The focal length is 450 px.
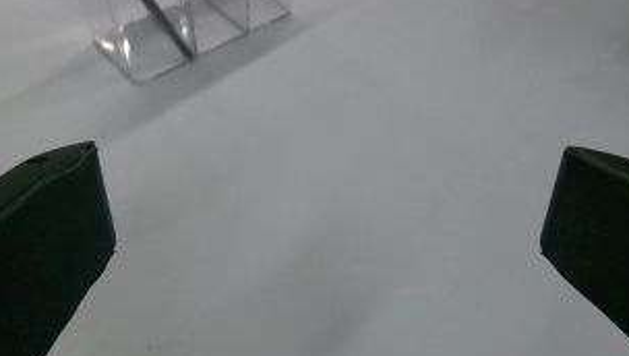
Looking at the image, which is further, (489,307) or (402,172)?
(402,172)

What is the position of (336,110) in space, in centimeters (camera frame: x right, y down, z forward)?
(1.3, -4.0, 27.2)

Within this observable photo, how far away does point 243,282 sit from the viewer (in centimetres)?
20.0

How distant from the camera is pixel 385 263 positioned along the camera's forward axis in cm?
21.3

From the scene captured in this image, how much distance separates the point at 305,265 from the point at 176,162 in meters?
0.089

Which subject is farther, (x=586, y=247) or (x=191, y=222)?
(x=191, y=222)

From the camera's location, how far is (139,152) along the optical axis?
0.239 metres

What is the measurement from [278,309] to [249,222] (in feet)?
0.153

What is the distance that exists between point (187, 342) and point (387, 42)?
235 mm

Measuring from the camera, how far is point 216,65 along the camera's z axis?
0.942 ft

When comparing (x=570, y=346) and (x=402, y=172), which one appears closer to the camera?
(x=570, y=346)

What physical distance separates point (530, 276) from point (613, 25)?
24.9 cm

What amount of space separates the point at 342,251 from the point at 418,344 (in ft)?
0.177

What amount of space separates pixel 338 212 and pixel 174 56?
0.143 metres

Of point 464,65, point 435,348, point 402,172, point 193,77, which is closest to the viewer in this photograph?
point 435,348

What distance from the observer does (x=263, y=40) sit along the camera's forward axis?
1.006 feet

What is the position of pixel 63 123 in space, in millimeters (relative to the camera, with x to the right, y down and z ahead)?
(-140, -30, 246)

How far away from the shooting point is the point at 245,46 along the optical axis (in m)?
0.301

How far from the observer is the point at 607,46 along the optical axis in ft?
1.113

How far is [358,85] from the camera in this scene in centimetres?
28.7

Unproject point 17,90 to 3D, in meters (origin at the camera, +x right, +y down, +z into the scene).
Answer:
(-0.173, -0.051, 0.258)

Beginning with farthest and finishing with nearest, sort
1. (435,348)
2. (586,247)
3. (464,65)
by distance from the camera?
(464,65) > (435,348) > (586,247)

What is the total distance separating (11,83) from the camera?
261mm
